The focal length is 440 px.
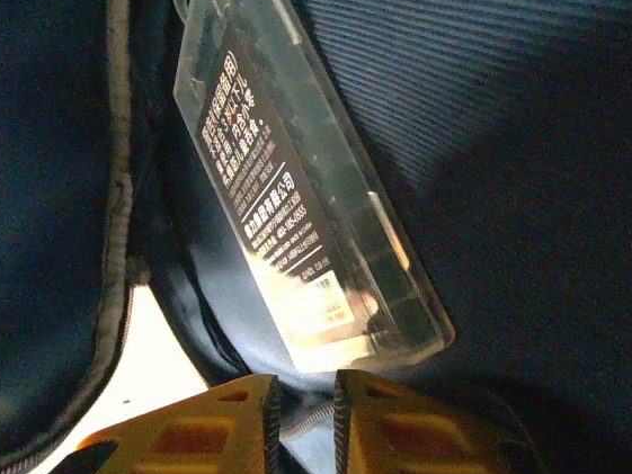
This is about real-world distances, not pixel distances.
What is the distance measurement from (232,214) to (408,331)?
0.066 m

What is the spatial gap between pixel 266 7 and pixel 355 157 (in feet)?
0.116

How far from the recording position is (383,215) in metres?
0.080

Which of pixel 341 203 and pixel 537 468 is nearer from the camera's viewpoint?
pixel 537 468

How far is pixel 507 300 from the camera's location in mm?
65

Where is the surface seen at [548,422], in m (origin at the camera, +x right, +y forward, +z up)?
(0.035, 0.066, -0.028)

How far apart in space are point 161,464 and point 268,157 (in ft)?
0.212

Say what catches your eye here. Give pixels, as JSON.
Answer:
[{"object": "clear packet", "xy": [308, 189]}]

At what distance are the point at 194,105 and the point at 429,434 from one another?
10.3cm

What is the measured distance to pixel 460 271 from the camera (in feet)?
0.233

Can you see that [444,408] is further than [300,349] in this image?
No

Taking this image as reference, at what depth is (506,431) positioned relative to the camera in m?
0.068

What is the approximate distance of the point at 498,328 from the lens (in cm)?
6.8

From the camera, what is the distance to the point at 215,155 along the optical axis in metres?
0.122

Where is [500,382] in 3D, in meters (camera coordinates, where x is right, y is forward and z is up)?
(0.030, 0.071, -0.023)

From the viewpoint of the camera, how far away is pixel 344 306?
0.092 metres

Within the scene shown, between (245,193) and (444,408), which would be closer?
(444,408)

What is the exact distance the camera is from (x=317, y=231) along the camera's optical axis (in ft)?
0.303
